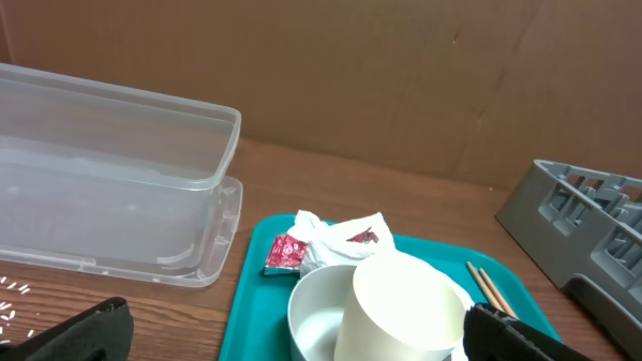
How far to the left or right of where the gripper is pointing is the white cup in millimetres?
Right by 64 millimetres.

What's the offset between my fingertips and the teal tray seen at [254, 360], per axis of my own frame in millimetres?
Left by 33 millimetres, down by 153 millimetres, forward by 106 millimetres.

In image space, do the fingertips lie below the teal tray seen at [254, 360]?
No.

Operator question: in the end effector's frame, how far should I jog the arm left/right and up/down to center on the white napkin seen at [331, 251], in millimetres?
Right by 30 millimetres, down by 125 millimetres.

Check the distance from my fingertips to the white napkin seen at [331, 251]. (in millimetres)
~243 millimetres.

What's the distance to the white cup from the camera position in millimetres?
~209 millimetres.

